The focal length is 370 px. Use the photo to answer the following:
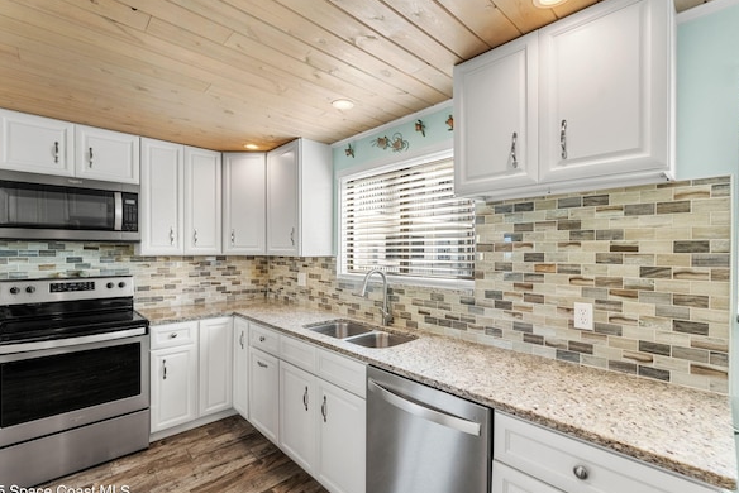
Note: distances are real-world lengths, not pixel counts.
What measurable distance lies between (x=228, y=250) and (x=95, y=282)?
0.99m

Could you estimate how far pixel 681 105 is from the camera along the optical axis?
141 cm

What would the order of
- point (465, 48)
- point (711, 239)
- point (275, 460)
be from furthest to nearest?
point (275, 460)
point (465, 48)
point (711, 239)

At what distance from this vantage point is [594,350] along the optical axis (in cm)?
163

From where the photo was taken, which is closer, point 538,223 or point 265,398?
point 538,223

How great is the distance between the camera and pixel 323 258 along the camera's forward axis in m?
3.15

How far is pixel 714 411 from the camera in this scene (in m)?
1.23

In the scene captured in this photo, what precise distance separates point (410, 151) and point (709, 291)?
1.66m

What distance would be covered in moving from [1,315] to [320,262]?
215cm

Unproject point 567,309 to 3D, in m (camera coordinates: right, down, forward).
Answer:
(0.91, 0.29, 1.71)

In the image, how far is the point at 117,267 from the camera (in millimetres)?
2950

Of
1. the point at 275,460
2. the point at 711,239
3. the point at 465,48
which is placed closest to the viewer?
the point at 711,239

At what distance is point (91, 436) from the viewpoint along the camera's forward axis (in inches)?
91.4

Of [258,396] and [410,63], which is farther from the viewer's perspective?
[258,396]

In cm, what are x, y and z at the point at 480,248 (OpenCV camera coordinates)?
(61, 1, 205)

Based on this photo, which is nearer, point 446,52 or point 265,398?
point 446,52

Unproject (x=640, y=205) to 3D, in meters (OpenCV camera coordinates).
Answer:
(1.09, -0.17, 1.51)

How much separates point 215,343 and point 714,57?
327 cm

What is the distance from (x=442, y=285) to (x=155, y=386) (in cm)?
215

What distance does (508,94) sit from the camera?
1.61m

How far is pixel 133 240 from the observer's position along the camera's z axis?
110 inches

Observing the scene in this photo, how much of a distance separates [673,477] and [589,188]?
3.20 feet

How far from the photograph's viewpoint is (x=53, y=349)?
219 centimetres
